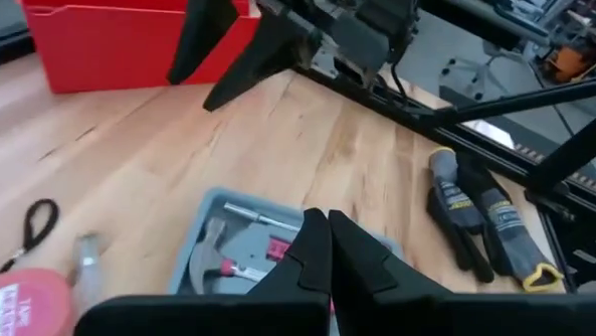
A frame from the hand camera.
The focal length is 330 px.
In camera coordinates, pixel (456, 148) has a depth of 57.0 centimeters.
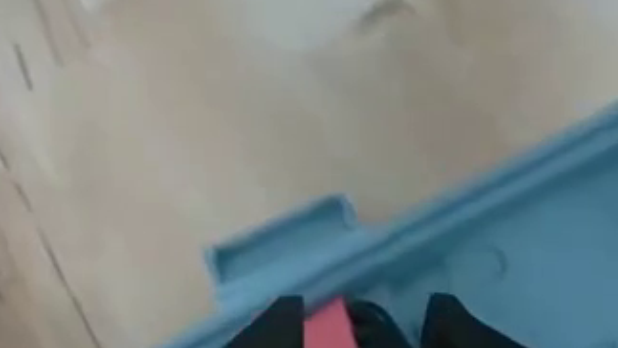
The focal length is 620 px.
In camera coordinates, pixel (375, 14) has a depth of 21.0 centimeters.
